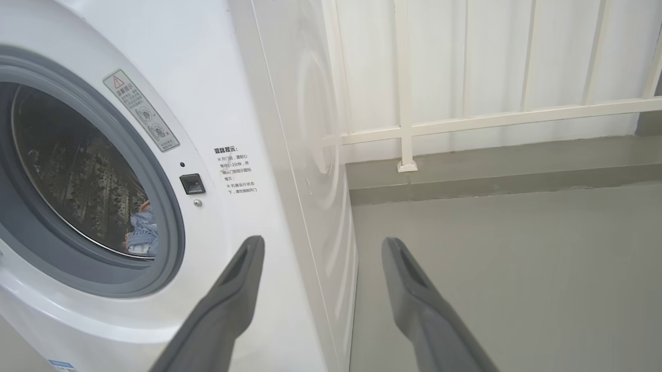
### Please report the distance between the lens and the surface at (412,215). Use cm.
roughly 105.3cm

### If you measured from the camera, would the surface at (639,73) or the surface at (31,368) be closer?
the surface at (31,368)

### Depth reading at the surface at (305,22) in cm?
roughly 41.7cm

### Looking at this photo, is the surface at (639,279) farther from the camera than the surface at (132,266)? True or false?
true

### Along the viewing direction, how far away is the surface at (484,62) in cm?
roughly 108.2cm

